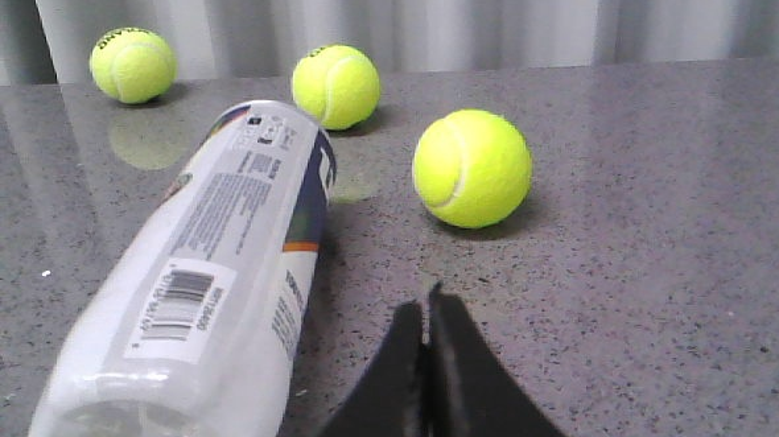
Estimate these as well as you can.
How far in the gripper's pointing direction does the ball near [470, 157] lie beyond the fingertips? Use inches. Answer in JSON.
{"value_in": 8.9}
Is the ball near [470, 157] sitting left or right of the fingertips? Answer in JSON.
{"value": "right"}
